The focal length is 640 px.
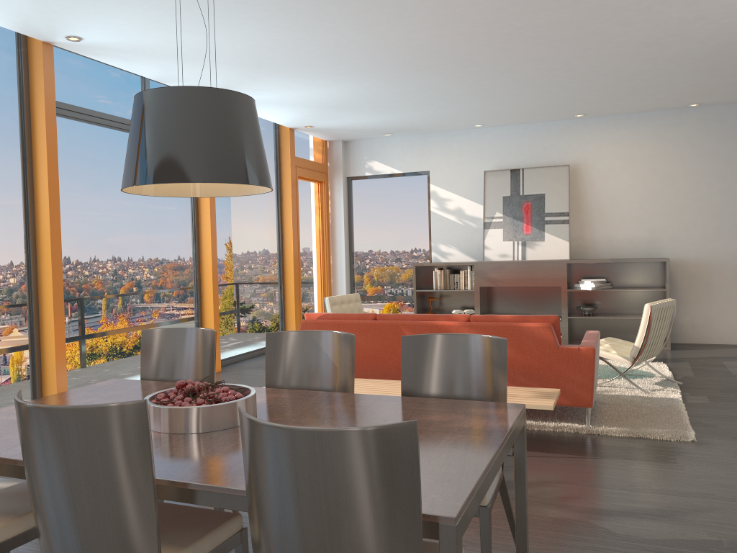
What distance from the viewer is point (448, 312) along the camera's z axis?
9515 mm

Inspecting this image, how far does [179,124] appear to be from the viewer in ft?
7.27

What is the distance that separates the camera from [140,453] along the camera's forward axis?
173cm

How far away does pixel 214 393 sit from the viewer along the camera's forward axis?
2.42 meters

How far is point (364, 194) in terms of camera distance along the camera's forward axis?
33.9 feet

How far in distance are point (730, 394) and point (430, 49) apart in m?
4.06

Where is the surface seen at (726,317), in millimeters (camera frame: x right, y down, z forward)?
(4727, 610, 8425)

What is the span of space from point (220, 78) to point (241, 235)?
2.35 m

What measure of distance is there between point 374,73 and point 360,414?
4.68 m

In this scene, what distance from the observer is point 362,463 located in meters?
1.40

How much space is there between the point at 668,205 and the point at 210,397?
25.8 ft

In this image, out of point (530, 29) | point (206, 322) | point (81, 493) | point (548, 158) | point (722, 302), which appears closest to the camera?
point (81, 493)

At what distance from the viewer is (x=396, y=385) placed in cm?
473

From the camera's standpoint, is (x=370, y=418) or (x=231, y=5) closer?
(x=370, y=418)

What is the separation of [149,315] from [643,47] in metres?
5.47

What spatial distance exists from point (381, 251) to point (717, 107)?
5103 mm

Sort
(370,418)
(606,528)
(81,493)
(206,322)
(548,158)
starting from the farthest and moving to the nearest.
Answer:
(548,158), (206,322), (606,528), (370,418), (81,493)

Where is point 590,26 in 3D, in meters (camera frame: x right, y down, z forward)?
(1.82, -2.00, 5.23)

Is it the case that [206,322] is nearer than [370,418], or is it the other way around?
[370,418]

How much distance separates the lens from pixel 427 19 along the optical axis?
4.97 m

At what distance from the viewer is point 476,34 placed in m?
5.37

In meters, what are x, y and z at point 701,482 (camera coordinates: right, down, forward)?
(1.88, 1.19, 3.60)

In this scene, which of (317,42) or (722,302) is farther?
(722,302)
